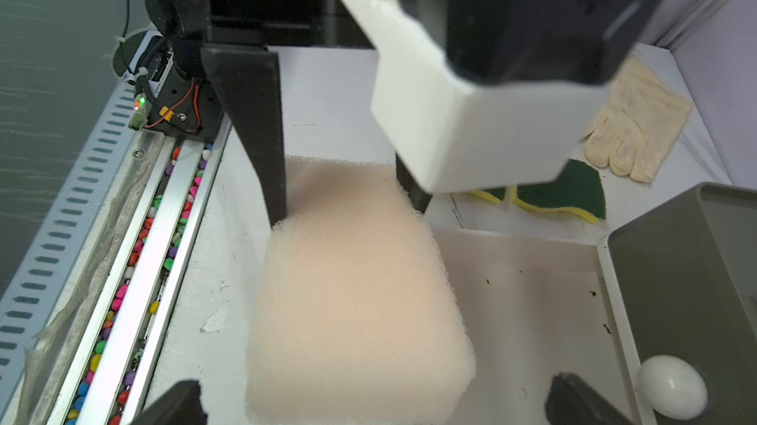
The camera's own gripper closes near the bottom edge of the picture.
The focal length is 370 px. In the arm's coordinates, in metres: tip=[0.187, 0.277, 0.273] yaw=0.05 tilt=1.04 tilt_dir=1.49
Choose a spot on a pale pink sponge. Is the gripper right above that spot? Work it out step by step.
Pale pink sponge: pixel (359, 348)
Going straight down, the gripper lands at: (365, 401)
Error right in the image ≈ -0.003 m
Error up in the image ≈ 0.013 m
Image right, in the arm's axes = (cos(yaw), sin(yaw)) = (cos(0.05), sin(0.05)) = (0.999, 0.050)
Image up, in the arm's axes = (-sin(yaw), cos(yaw)) = (-0.050, 0.999)
Move = error right × image right + error up × image up = -0.003 × (0.999, 0.050) + 0.013 × (-0.050, 0.999) = (-0.004, 0.013) m
Target = tip + move = (0.187, 0.277) + (-0.004, 0.013) = (0.183, 0.290) m
Length of the move = √((-0.004)² + 0.013²) = 0.014 m
Lined up (within 0.02 m)? 0.014 < 0.02, so yes
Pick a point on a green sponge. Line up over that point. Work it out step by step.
Green sponge: pixel (573, 194)
Going straight down, the gripper lands at: (365, 401)
Error right in the image ≈ 0.297 m
Error up in the image ≈ 0.227 m
Image right, in the arm's axes = (cos(yaw), sin(yaw)) = (cos(0.05), sin(0.05)) = (0.999, 0.050)
Image up, in the arm's axes = (-sin(yaw), cos(yaw)) = (-0.050, 0.999)
Move = error right × image right + error up × image up = 0.297 × (0.999, 0.050) + 0.227 × (-0.050, 0.999) = (0.285, 0.242) m
Target = tip + move = (0.187, 0.277) + (0.285, 0.242) = (0.472, 0.519) m
Length of the move = √(0.285² + 0.242²) = 0.374 m
Lined up to begin with (within 0.02 m)? 0.374 ≥ 0.02, so no
